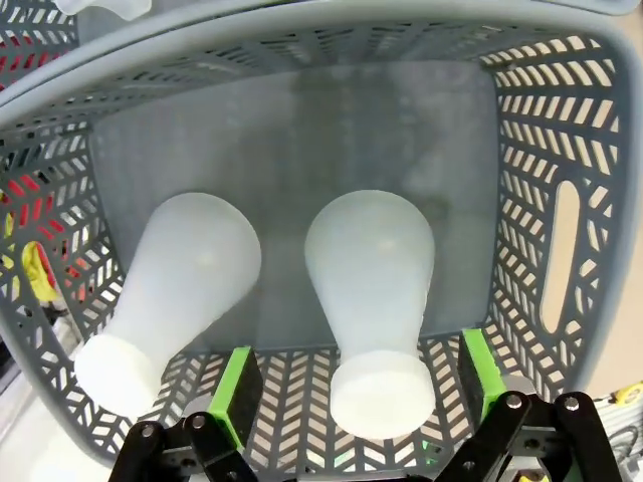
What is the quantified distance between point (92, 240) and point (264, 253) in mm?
129

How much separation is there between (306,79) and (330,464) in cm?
22.7

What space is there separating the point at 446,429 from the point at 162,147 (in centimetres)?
25.6

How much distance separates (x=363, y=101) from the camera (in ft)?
0.67

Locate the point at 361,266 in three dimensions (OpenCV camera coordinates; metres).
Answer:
(0.018, 0.009, 0.173)

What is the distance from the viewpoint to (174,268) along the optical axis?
17.3cm

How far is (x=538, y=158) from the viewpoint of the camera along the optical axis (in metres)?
0.17

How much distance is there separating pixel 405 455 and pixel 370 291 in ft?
0.36

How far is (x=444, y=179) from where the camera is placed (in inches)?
8.78

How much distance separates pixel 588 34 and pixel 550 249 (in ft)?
0.38

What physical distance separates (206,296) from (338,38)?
139mm

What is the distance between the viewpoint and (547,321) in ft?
0.90

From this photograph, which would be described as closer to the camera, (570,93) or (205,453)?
(205,453)

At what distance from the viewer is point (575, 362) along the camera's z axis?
14.4cm

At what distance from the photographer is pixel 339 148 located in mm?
217

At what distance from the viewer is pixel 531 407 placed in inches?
3.35

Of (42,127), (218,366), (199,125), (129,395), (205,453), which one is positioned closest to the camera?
(205,453)

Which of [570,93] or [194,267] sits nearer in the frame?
[570,93]

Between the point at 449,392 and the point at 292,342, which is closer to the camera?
the point at 449,392

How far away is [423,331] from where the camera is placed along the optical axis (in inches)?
10.84

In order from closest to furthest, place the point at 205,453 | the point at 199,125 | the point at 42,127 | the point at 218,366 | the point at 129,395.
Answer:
1. the point at 205,453
2. the point at 129,395
3. the point at 42,127
4. the point at 199,125
5. the point at 218,366

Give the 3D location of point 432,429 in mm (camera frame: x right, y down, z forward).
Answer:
(67, 112, 199)

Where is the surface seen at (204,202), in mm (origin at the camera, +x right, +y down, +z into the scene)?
(-75, -28, 220)
